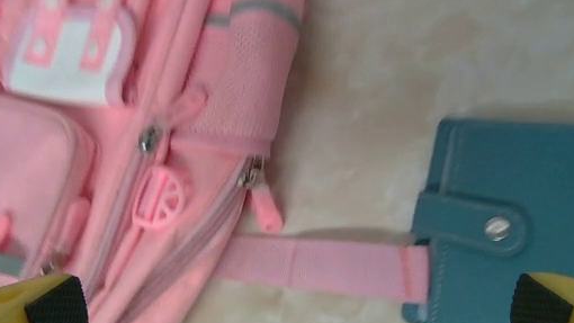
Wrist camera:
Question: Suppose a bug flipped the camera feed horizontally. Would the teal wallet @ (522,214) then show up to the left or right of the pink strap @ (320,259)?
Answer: left

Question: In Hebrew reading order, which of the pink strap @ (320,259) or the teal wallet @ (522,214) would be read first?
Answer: the teal wallet

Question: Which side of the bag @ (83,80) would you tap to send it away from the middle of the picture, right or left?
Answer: right

